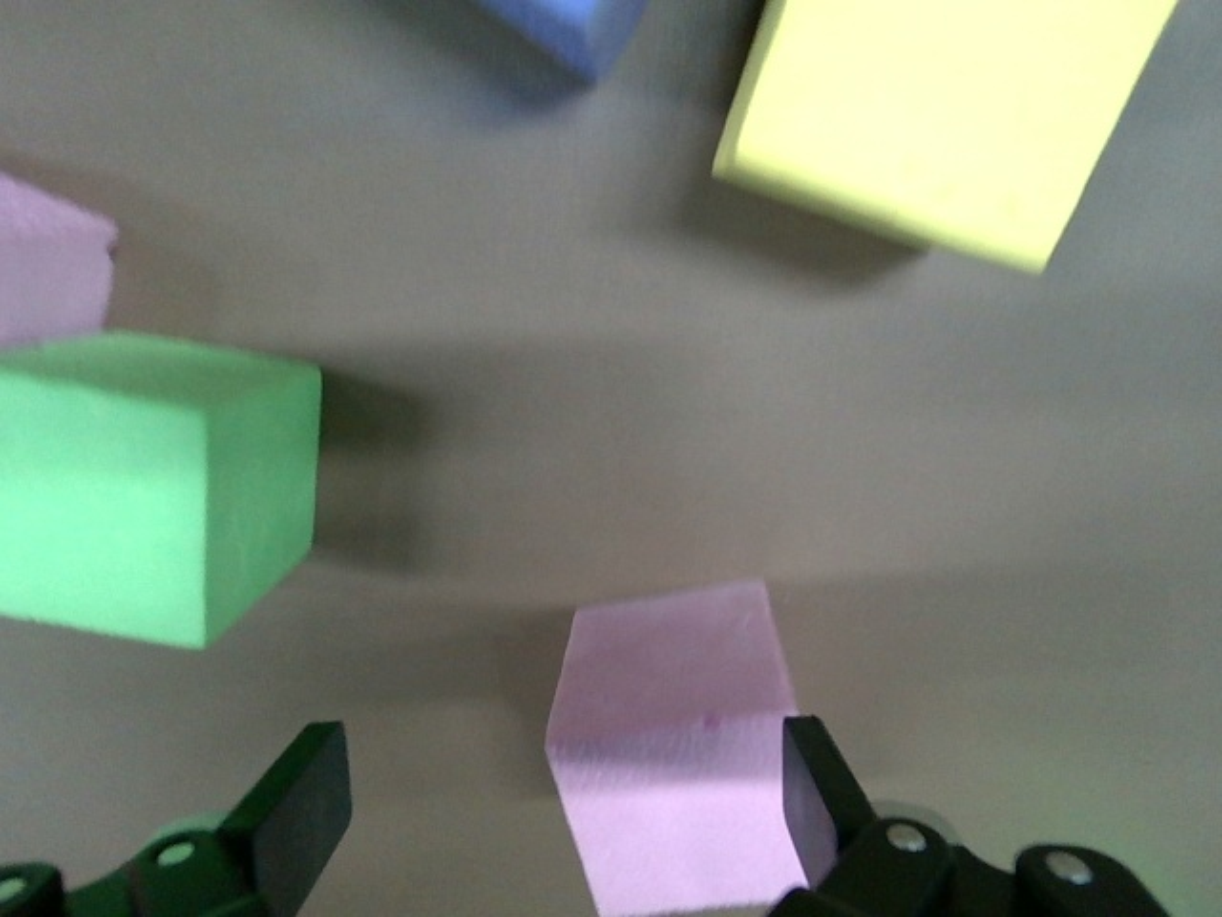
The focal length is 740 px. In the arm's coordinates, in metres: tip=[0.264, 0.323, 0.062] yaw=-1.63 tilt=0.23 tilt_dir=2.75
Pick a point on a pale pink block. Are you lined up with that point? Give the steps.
Pale pink block: pixel (676, 736)
Where the gripper would land: (594, 583)
Gap right in the picture ~ 0.024 m
Gap up in the picture ~ -0.005 m
Picture right, in the arm's axes = (cos(yaw), sin(yaw)) = (cos(-1.63), sin(-1.63)) = (-0.059, -0.998)
Picture up, in the arm's axes = (-sin(yaw), cos(yaw)) = (0.998, -0.059)
Move = gap right * picture right + gap up * picture up = 0.024 * (-0.059, -0.998) + (-0.005) * (0.998, -0.059) = (-0.006, -0.024) m
Target = tip + move = (0.264, 0.323) + (-0.006, -0.024) = (0.258, 0.299) m
Distance to move = sqrt((-0.006)**2 + (-0.024)**2) = 0.025 m
Lined up (within 0.02 m)? 0.025 >= 0.02, so no
